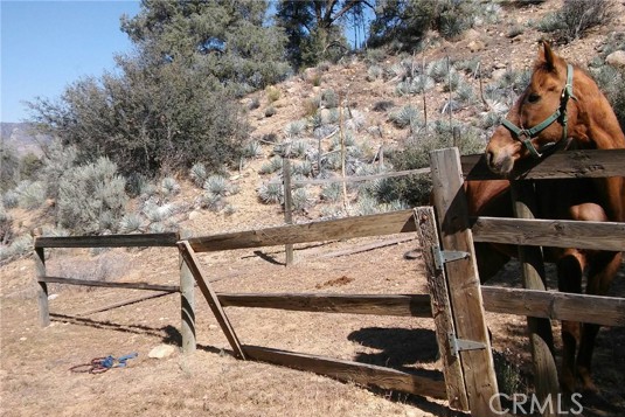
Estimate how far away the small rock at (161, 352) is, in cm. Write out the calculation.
Edge pixels: (147, 354), (175, 348)
Physical span ≈ 32.9 cm
Span in the image = √((175 − 147)² + (354 − 348)²) = 29 px
Focal length ≈ 530 px
Depth = focal length × physical span / span in the image = 530 × 32.9 / 29 = 601.3 cm
